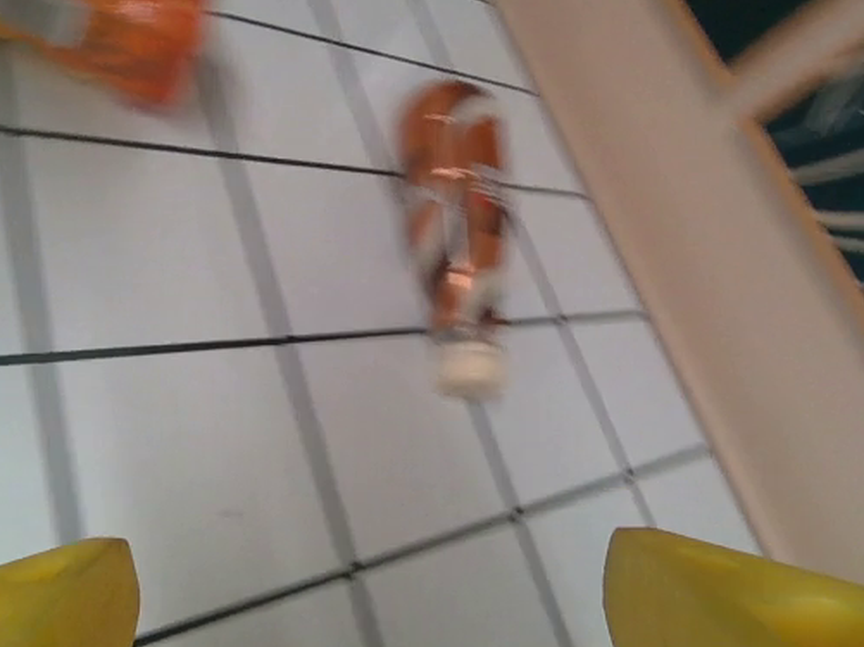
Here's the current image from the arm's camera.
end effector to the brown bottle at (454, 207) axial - 25.6cm
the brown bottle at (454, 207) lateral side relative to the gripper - right
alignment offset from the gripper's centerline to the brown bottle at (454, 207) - 4.7cm to the right, then 2.9cm down
